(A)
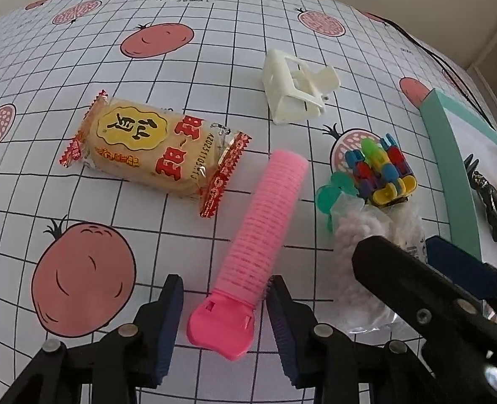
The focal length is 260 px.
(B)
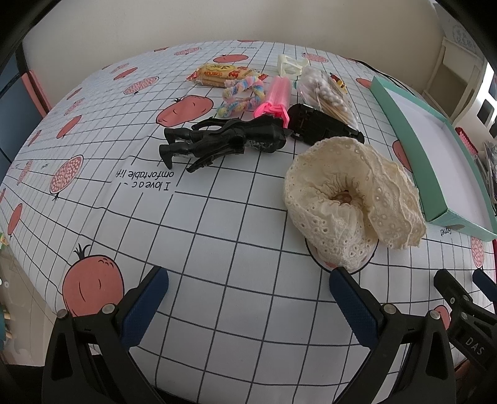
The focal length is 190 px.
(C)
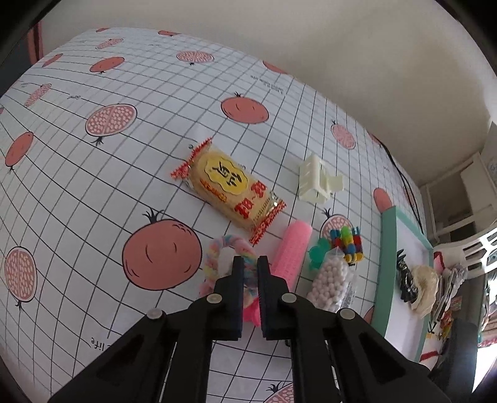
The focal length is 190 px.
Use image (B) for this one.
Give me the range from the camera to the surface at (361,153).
99 mm.

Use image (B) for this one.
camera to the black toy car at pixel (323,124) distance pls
143 mm.

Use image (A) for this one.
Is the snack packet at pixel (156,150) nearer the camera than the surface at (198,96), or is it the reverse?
The snack packet at pixel (156,150).

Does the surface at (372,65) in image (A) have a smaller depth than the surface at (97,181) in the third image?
No.

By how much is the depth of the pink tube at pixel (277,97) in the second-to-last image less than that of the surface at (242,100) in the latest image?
82 mm.

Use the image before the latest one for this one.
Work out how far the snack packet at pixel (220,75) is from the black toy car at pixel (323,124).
157 mm.

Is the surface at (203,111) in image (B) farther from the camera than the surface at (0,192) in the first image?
Yes.

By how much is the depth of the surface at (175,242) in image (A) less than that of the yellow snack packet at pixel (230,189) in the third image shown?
29 mm.

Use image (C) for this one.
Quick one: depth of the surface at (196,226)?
166 mm.

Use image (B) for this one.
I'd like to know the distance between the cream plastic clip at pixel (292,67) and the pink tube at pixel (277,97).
117 mm.

